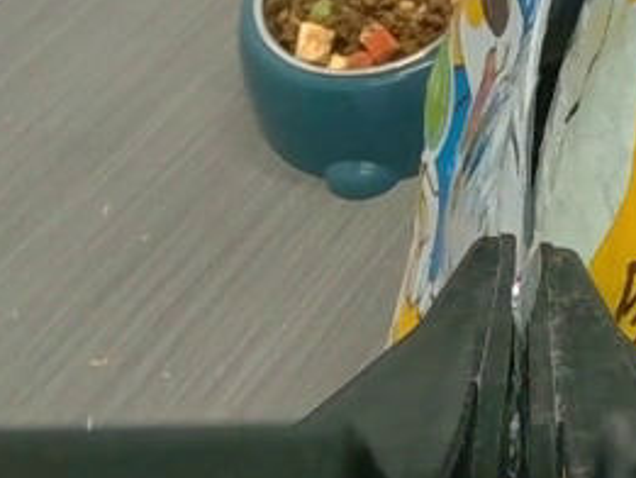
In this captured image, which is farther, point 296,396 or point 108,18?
point 108,18

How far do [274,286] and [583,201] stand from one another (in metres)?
0.359

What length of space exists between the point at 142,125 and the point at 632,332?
18.80 inches

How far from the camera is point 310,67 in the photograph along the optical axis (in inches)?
20.05

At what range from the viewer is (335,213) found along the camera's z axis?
1.737 ft

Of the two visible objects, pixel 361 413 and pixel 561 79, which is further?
pixel 561 79

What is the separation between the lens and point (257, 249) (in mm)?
530

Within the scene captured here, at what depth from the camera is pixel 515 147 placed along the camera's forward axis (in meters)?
0.153

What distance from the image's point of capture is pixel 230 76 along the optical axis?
623mm

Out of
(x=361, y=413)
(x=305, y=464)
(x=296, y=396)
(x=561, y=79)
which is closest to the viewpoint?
(x=305, y=464)

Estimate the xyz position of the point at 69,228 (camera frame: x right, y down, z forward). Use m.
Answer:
(-0.125, -0.007, 0.584)

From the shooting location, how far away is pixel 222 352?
49.7cm

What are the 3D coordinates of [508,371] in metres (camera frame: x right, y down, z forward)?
(0.018, 0.013, 0.100)

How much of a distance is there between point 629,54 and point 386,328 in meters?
0.316

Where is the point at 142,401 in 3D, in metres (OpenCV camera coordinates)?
(-0.073, 0.070, 0.494)

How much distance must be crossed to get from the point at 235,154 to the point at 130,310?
101 mm

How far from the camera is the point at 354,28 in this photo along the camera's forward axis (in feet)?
1.674

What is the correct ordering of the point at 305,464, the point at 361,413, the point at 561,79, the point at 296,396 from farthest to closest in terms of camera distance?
1. the point at 296,396
2. the point at 561,79
3. the point at 361,413
4. the point at 305,464

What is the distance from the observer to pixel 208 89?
2.042 ft

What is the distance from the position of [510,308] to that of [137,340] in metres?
0.416

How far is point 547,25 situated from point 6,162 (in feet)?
1.703

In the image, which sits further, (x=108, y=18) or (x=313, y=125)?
(x=108, y=18)

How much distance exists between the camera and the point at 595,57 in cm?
16.3
